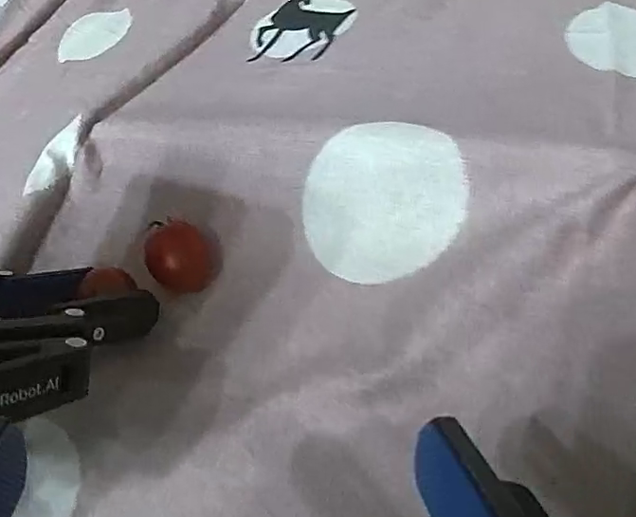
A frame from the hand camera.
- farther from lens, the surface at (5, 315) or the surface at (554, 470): surface at (5, 315)
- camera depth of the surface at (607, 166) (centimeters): 19
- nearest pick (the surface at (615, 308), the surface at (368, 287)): surface at (615, 308)
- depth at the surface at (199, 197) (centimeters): 26
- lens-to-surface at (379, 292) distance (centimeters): 22
